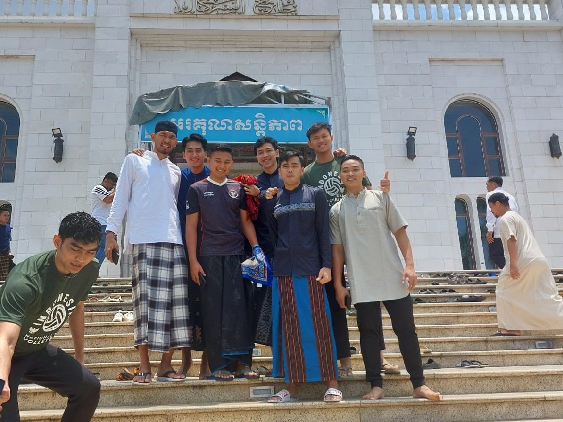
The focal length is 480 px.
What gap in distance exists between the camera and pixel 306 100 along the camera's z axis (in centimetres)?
926

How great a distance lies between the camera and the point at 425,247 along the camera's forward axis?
31.3ft

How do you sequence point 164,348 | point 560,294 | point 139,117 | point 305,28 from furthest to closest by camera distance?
point 305,28 → point 139,117 → point 560,294 → point 164,348

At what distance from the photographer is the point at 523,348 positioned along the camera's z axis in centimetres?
468

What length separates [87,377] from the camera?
262 cm

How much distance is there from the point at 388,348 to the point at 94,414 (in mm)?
2702

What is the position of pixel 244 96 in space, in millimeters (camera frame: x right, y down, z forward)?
(-686, -2111, 8779)

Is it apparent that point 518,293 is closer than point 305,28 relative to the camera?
Yes

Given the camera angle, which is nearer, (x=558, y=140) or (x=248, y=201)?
(x=248, y=201)

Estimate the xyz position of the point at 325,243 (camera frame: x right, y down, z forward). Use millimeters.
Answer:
(326, 243, 3620)

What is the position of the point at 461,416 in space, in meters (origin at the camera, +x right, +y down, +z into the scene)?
(1.17, 1.35, 3.22)

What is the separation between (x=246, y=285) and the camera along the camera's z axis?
3.74 m

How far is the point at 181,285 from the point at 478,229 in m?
8.01

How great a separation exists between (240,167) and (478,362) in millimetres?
6518

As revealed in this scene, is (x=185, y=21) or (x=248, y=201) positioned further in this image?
(x=185, y=21)

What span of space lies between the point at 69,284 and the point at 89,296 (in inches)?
161

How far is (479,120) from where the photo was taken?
35.4ft

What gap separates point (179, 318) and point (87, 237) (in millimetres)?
1389

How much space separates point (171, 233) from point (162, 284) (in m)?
0.41

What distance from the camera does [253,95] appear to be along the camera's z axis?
8796mm

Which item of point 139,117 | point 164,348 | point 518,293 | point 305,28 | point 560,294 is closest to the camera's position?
point 164,348

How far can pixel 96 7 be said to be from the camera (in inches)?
387

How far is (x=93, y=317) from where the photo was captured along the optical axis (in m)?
5.31
